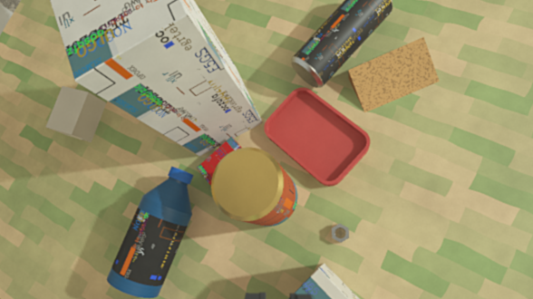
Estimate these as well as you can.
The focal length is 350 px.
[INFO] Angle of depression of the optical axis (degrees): 70
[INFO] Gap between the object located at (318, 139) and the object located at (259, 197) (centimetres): 1.9
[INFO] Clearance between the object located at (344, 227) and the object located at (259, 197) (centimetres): 4.9
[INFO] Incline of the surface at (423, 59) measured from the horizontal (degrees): 24
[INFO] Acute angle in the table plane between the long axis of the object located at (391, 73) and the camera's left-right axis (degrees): 20
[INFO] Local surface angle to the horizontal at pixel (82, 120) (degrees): 89
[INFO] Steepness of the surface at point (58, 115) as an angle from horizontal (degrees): 0
